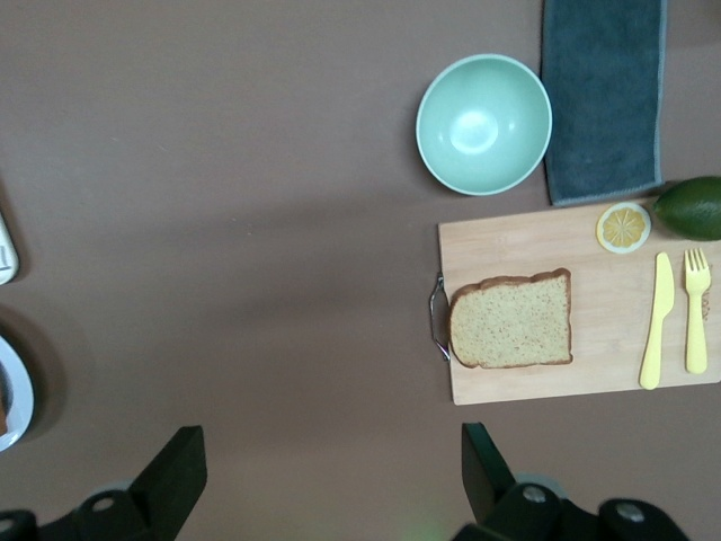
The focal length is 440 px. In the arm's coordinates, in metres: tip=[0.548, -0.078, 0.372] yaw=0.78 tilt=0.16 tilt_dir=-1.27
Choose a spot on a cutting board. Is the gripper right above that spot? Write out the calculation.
Cutting board: at (522, 245)
Going straight down, the gripper lands at: (373, 244)
Gap right in the picture: about 0.173 m
Gap up in the picture: about 0.000 m
Picture right, in the arm's axes = (cos(yaw), sin(yaw)) = (cos(0.78), sin(0.78)) = (0.711, 0.703)
Picture up, in the arm's axes = (-sin(yaw), cos(yaw)) = (-0.703, 0.711)
Move = gap right * picture right + gap up * picture up = 0.173 * (0.711, 0.703) + 0.000 * (-0.703, 0.711) = (0.123, 0.122) m
New position = tip + move = (0.548, -0.078) + (0.123, 0.122) = (0.671, 0.044) m
Distance to move = sqrt(0.123^2 + 0.122^2) = 0.173 m
Lined up (within 0.02 m)? 0.173 >= 0.02, so no
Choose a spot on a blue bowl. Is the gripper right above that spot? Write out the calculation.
Blue bowl: at (484, 123)
Going straight down, the gripper lands at: (373, 244)
Gap right in the picture: about 0.122 m
Gap up in the picture: about 0.135 m
Picture right, in the arm's axes = (cos(yaw), sin(yaw)) = (cos(0.78), sin(0.78)) = (0.711, 0.703)
Picture up, in the arm's axes = (-sin(yaw), cos(yaw)) = (-0.703, 0.711)
Move = gap right * picture right + gap up * picture up = 0.122 * (0.711, 0.703) + 0.135 * (-0.703, 0.711) = (-0.008, 0.182) m
New position = tip + move = (0.548, -0.078) + (-0.008, 0.182) = (0.540, 0.104) m
Distance to move = sqrt((-0.008)^2 + 0.182^2) = 0.182 m
Lined up (within 0.02 m)? 0.182 >= 0.02, so no
